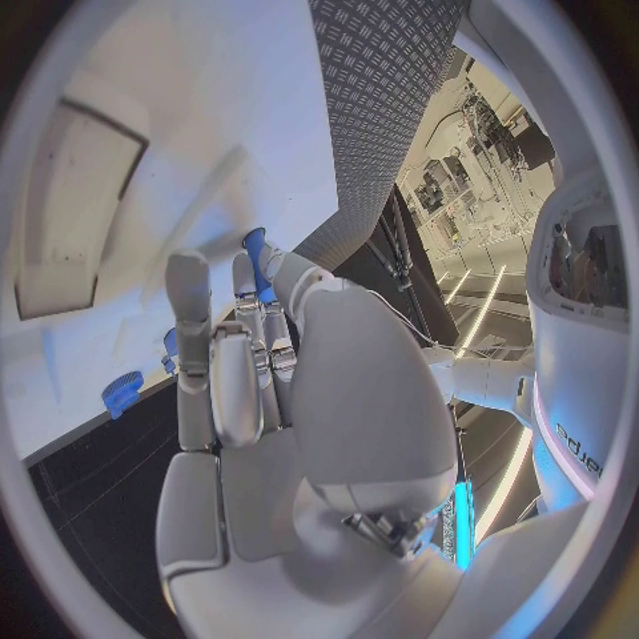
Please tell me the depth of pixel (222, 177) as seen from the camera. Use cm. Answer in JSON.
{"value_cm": 7.6}
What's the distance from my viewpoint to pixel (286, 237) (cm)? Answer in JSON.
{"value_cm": 19.1}
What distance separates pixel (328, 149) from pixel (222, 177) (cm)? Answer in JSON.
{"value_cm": 8.0}
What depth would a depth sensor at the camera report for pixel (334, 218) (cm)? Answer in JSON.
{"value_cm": 24.1}
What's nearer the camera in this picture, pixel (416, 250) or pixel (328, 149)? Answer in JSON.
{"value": "pixel (328, 149)"}
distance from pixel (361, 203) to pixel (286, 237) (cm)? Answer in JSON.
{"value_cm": 13.9}
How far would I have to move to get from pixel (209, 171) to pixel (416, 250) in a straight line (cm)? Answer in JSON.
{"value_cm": 149.5}
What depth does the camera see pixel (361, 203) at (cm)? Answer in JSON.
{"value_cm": 25.0}
